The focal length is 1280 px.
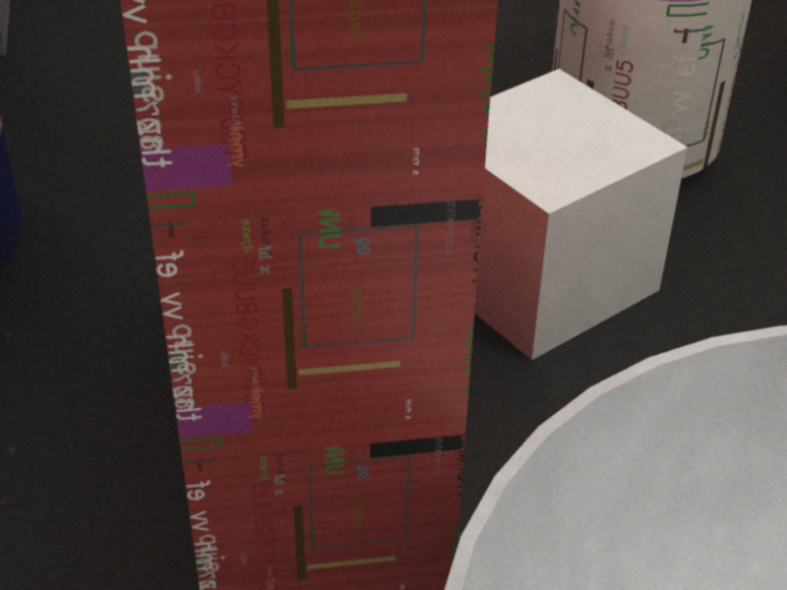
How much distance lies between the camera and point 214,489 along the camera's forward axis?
259 millimetres

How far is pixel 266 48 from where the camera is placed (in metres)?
0.196

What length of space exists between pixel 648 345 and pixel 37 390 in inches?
7.53

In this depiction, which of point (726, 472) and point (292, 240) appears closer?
point (292, 240)

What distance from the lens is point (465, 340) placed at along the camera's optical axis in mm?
242

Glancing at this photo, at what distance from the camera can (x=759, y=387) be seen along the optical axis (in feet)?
0.992

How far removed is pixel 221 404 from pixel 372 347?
31 mm

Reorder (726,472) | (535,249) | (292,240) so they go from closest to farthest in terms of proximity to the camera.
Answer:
(292,240) → (726,472) → (535,249)

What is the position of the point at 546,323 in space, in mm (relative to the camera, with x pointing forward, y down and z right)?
(398, 9, 47)

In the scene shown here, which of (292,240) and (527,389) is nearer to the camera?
(292,240)

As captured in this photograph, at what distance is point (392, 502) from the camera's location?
26.9 cm

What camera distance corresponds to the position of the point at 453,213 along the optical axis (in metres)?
0.222

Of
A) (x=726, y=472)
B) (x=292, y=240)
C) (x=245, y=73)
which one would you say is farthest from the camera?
(x=726, y=472)

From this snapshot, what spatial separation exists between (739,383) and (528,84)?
0.509ft

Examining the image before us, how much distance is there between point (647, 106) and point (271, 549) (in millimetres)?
241

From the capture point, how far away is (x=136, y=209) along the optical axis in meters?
0.461

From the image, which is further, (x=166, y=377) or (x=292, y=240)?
(x=166, y=377)

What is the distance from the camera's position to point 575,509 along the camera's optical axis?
0.287m

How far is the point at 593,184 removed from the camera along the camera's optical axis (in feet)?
1.242

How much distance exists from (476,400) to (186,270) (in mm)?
183

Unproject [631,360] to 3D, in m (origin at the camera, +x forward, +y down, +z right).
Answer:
(0.405, 0.021, 0.075)

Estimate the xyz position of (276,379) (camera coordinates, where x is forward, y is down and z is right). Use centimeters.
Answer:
(24.2, 1.6, -2.2)

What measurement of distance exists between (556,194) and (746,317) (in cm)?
9.1
